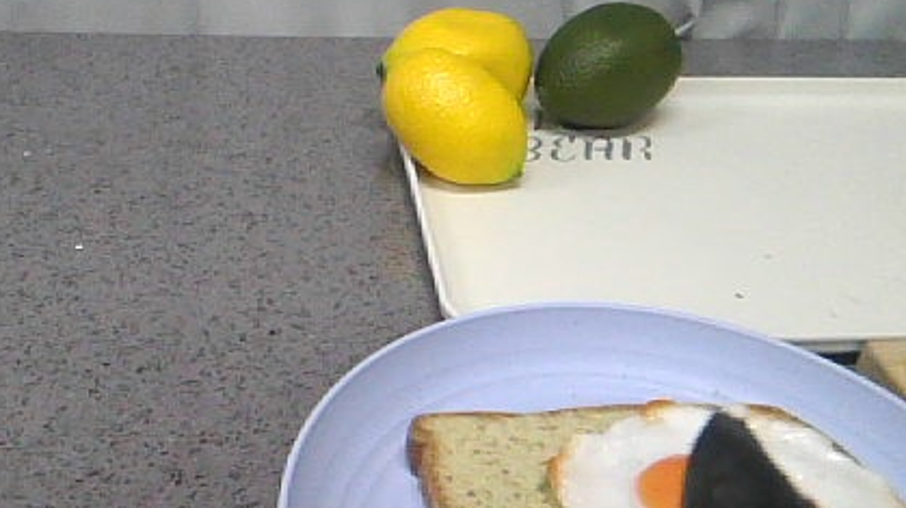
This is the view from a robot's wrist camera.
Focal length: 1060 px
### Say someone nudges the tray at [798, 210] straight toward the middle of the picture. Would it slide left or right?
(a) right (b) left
(b)

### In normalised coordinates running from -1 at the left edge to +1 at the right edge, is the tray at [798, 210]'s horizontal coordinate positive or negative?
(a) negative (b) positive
(b)

